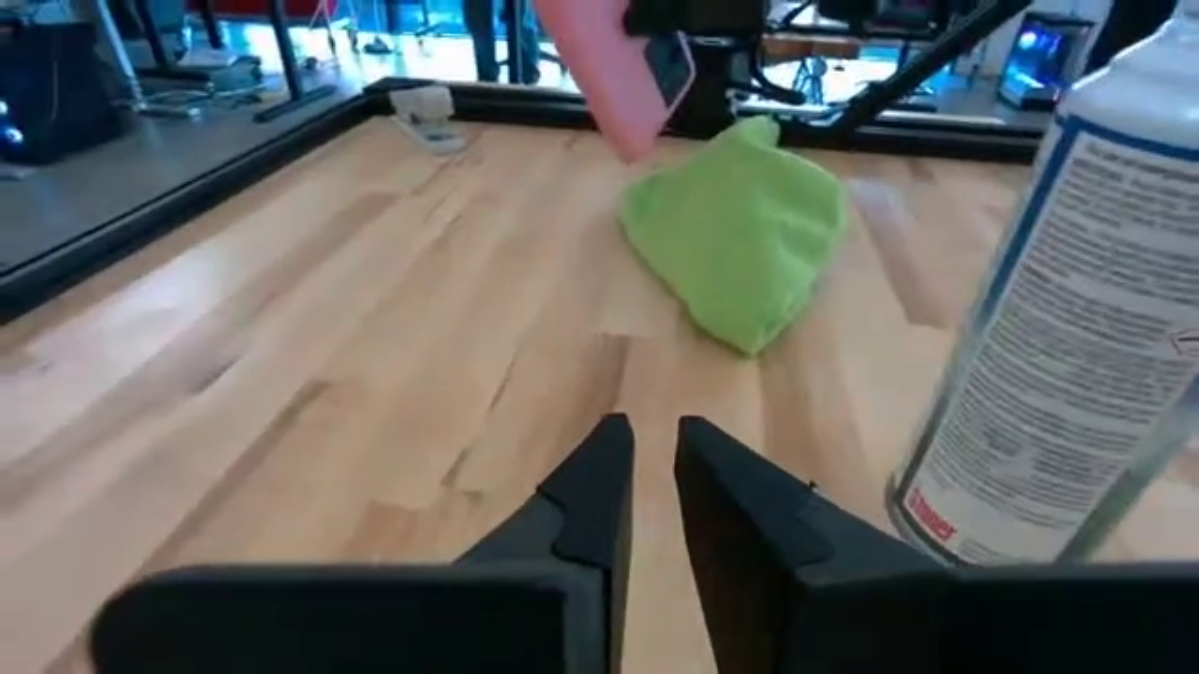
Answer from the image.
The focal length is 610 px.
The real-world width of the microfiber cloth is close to 0.119 meters.
